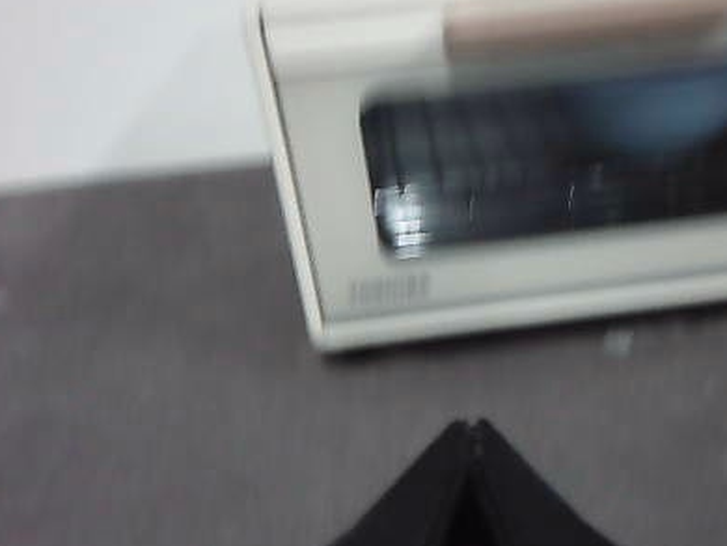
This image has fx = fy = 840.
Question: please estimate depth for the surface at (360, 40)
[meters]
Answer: 0.363

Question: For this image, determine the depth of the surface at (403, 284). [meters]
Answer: 0.429

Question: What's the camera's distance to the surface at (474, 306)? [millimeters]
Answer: 436

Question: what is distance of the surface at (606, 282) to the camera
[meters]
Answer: 0.430

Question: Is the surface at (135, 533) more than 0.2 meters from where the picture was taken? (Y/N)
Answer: Y

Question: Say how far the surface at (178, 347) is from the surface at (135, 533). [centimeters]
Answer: 14.5

